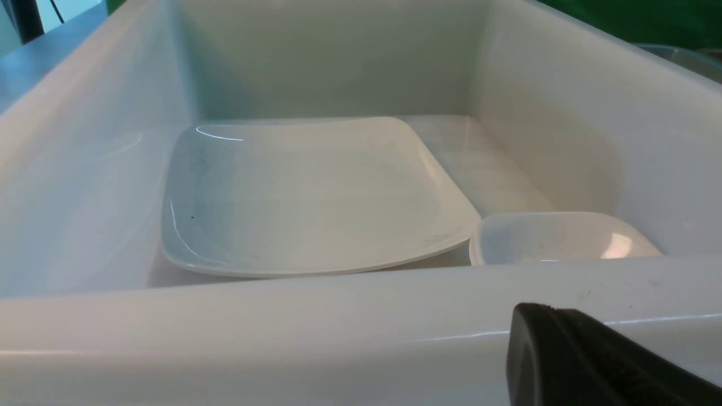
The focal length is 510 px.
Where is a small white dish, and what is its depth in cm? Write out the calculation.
Pixel: (560, 235)
Edge pixels: (470, 240), (639, 232)
Apparent size = sqrt((639 - 470)^2 + (240 - 232)^2) = 169 px
Actual size ≈ 11.6 cm
Depth = focal length * actual size / apparent size = 510 * 11.6 / 169 = 35.0 cm
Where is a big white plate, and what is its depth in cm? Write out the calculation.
Pixel: (329, 198)
Edge pixels: (164, 203), (461, 192)
Apparent size = sqrt((461 - 164)^2 + (203 - 192)^2) = 297 px
Actual size ≈ 24.6 cm
Depth = focal length * actual size / apparent size = 510 * 24.6 / 297 = 42.2 cm
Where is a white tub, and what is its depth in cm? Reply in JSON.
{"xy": [565, 124], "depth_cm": 44.2}
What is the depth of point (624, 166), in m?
0.37
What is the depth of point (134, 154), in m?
0.36
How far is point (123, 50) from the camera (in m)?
0.36
